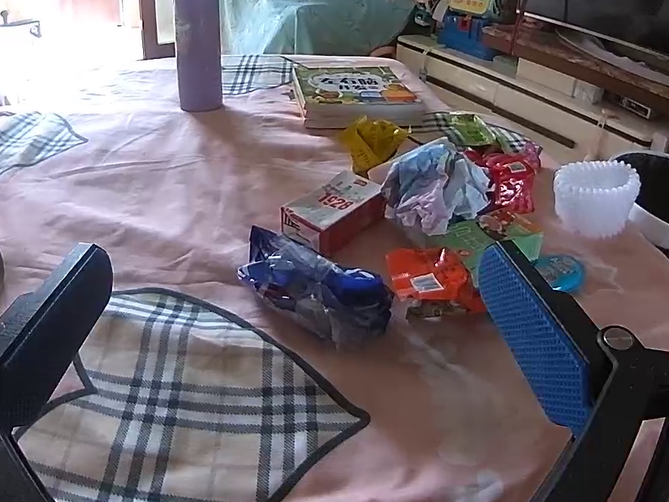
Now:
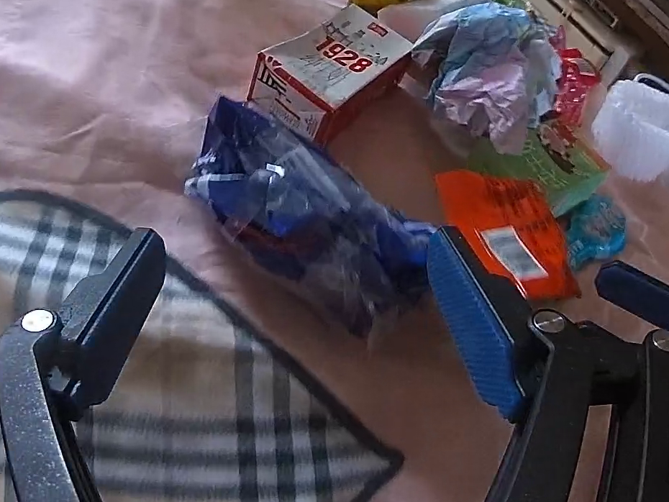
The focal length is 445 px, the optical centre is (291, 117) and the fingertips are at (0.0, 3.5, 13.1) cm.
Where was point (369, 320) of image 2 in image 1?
[331, 327]
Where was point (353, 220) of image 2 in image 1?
[316, 271]
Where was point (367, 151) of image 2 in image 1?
[357, 254]
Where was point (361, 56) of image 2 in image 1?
[347, 200]
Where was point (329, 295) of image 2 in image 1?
[309, 313]
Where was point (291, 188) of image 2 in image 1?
[283, 259]
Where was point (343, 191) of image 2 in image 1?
[311, 259]
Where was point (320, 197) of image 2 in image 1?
[299, 262]
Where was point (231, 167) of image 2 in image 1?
[258, 258]
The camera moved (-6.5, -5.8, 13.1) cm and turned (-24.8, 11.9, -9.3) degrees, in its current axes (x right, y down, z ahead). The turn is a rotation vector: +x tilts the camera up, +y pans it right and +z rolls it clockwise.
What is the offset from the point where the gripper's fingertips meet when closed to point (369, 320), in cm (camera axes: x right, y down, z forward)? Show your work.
Match in image 1: (331, 327)
Lens distortion: noticeable, but triangulation still works here
Corrected for the turn = (331, 327) rotated by (24.8, -11.9, 9.3) degrees = (221, 118)
Parallax in y = 118 - 320 = -202 px
Pixels from centre = 118 - 117 = 1 px
Depth = (focal length · move down - pixels from centre · move ahead) / parallax = (445 · (-5.8) - 1 · 13.1) / (-202) = (-2581 - 13.1) / (-202) = -2594.1 / (-202) = 12.8 cm
Right of the camera ≈ 2.4 cm
Down from the camera ≈ 6.4 cm
From the fingertips = (right, down, depth) - fingertips = (2.4, 6.4, 12.8) - (0.0, 3.5, 13.1) = (2.4, 2.9, -0.3) cm
If I closed now, would that point be between the fingertips? no
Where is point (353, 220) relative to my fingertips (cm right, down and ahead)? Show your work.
Match in image 1: (316, 271)
Lens distortion: small
Corrected for the turn = (316, 271) rotated by (24.8, -11.9, 9.3) degrees = (214, 68)
Parallax in y = 68 - 220 = -152 px
Pixels from centre = 68 - 117 = -49 px
Depth = (focal length · move down - pixels from centre · move ahead) / parallax = (445 · (-5.8) - (-49) · 13.1) / (-152) = (-2581 - (-641.9)) / (-152) = -1939.1 / (-152) = 12.8 cm
Right of the camera = (x - centre x) · depth / focal length = (353 - 291) · 12.8 / 445 = 1.8 cm
Down from the camera = (y - centre y) · depth / focal length = (220 - 117) · 12.8 / 445 = 3.0 cm
From the fingertips = (right, down, depth) - fingertips = (1.8, 3.0, 12.8) - (0.0, 3.5, 13.1) = (1.8, -0.5, -0.3) cm
If I closed now, would that point be between the fingertips? yes
